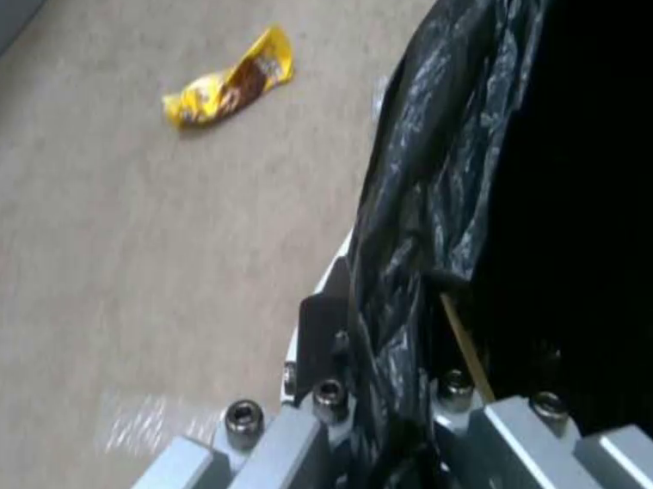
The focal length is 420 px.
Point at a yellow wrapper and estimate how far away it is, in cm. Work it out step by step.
Position in the image: (214, 95)
Edges: (173, 122), (290, 46)
Size in the image = sqrt((290 - 173)**2 + (122 - 46)**2) = 140 px
Real size ~ 18.1 cm
Depth = focal length * real size / size in the image = 420 * 18.1 / 140 = 54.3 cm
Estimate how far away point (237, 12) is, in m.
0.68
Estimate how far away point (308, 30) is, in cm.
63.8
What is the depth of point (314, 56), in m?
0.61
